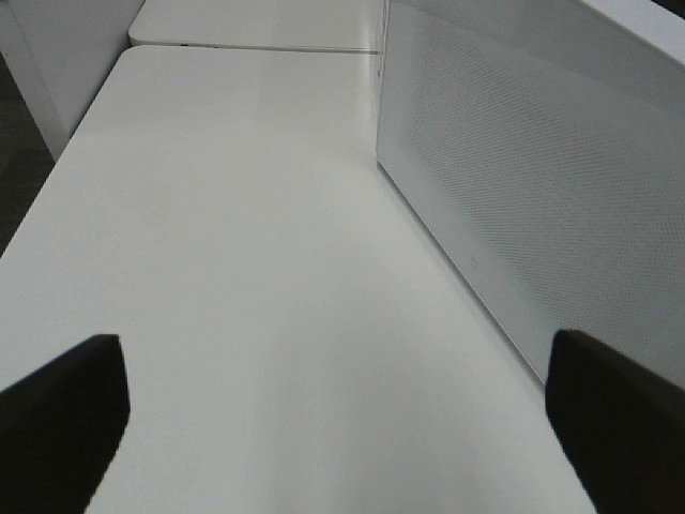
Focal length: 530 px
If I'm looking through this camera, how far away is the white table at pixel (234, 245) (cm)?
About 48.1 cm.
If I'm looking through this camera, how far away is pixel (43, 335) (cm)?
About 41.7 cm.
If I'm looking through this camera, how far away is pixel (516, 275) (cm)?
About 37.7 cm.
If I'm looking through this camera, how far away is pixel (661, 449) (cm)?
About 8.4 cm.
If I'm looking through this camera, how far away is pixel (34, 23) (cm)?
About 52.1 cm.
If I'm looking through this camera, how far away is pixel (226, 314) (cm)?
About 43.2 cm.
